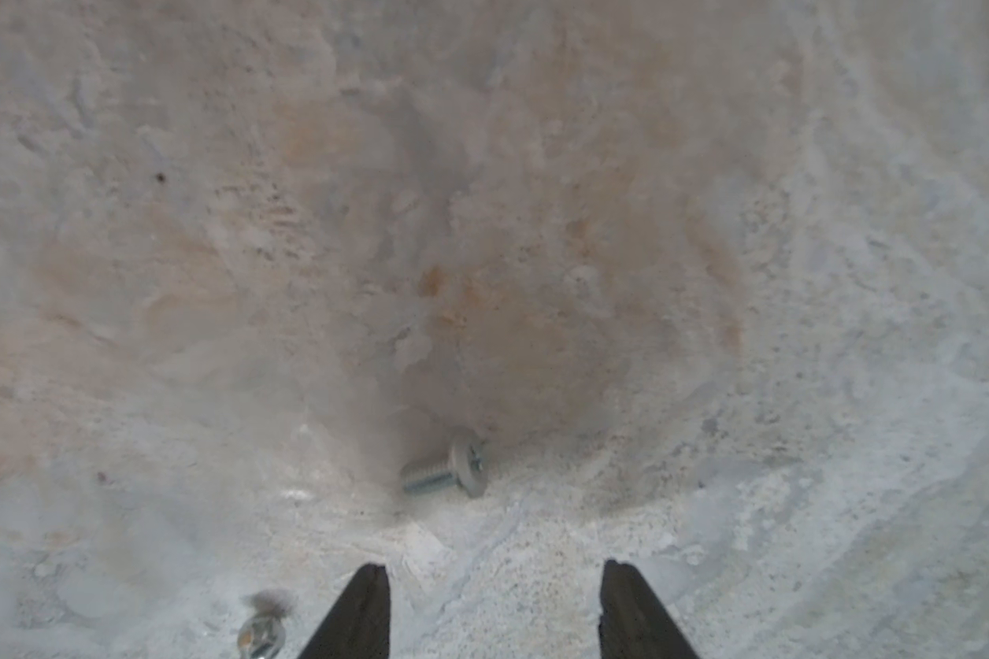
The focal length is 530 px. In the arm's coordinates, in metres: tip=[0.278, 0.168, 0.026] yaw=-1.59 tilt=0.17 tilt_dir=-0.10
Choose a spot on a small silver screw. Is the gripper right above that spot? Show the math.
Small silver screw: at (262, 636)
Going straight down, the gripper lands at: (496, 523)
Offset right in the picture ≈ -0.051 m
Offset up in the picture ≈ -0.027 m
Picture right, in the arm's axes = (cos(yaw), sin(yaw)) = (cos(-1.59), sin(-1.59)) = (-0.019, -1.000)
Picture up, in the arm's axes = (-sin(yaw), cos(yaw)) = (1.000, -0.019)
Move = offset right · picture right + offset up · picture up = -0.051 · (-0.019, -1.000) + (-0.027) · (1.000, -0.019) = (-0.026, 0.052) m
Target = tip + move = (0.278, 0.168) + (-0.026, 0.052) = (0.252, 0.220) m
Distance to move = √((-0.026)² + 0.052²) = 0.058 m
Lined up (within 0.02 m)? 0.058 ≥ 0.02, so no
